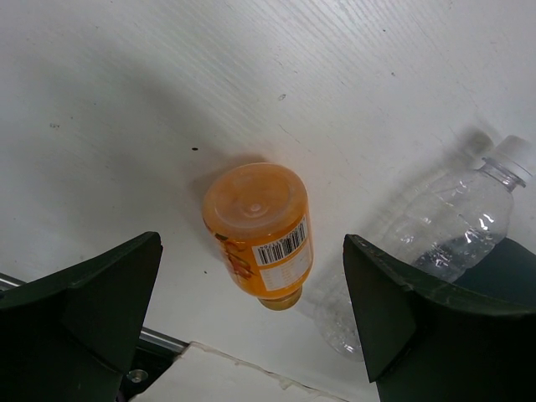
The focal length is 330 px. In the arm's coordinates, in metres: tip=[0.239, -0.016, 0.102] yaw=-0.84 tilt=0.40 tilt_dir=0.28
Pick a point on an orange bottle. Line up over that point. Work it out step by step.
Orange bottle: at (255, 207)
Spot straight below the gripper: (236, 184)
Offset right in the image ≈ 0.009 m
Offset up in the image ≈ -0.007 m
Image right, in the arm's axes = (cos(yaw), sin(yaw)) = (cos(-0.84), sin(-0.84)) = (0.667, -0.745)
Image up, in the arm's axes = (-sin(yaw), cos(yaw)) = (0.745, 0.667)
Move = offset right × image right + offset up × image up = 0.009 × (0.667, -0.745) + (-0.007) × (0.745, 0.667) = (0.001, -0.011) m
Goal = tip + move = (0.239, -0.016) + (0.001, -0.011) = (0.240, -0.027) m
Distance to move = √(0.001² + (-0.011)²) = 0.011 m
Lined up to begin with (within 0.02 m)? 0.011 < 0.02, so yes
